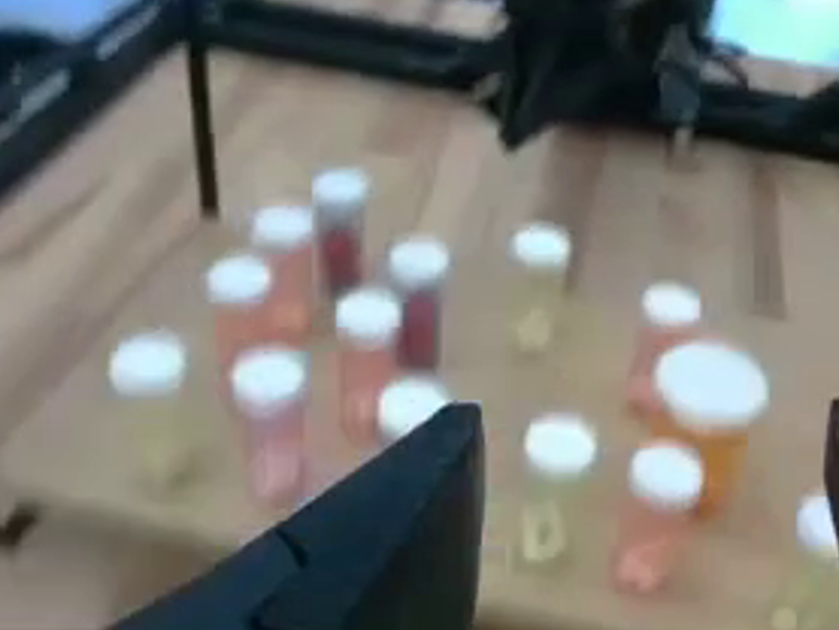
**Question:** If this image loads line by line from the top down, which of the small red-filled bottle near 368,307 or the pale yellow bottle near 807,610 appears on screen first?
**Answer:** The small red-filled bottle

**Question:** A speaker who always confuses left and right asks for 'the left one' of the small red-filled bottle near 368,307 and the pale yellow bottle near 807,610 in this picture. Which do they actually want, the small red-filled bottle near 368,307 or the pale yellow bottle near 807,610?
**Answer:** The pale yellow bottle

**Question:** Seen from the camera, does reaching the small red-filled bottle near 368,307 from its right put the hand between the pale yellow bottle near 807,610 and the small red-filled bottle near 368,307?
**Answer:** Yes

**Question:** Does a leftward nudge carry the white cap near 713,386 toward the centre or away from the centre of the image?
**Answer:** Toward the centre

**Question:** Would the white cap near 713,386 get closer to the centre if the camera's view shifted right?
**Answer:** Yes

